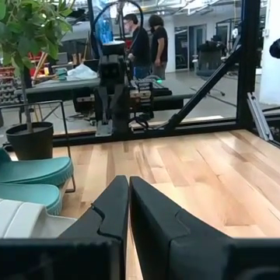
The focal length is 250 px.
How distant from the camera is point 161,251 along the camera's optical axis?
63mm

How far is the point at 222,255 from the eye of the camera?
38 millimetres

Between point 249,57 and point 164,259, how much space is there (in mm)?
714

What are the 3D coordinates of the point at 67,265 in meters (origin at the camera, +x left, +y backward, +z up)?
(0.010, -0.034, -0.018)

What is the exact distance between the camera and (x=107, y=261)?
0.035m

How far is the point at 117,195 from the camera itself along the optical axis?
0.275 feet

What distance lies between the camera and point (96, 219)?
0.066m

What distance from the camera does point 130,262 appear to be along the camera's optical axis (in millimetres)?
281

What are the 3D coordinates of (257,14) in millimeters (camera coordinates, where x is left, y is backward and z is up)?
(-280, -654, 303)

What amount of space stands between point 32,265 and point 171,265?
3.4cm

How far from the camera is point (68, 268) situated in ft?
0.112

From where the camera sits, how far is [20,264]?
0.109 feet

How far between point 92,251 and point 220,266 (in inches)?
0.76

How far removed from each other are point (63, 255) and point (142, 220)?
48mm

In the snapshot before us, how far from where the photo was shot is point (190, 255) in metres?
0.048

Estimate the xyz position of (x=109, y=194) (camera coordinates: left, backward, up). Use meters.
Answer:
(0.011, -0.084, -0.018)
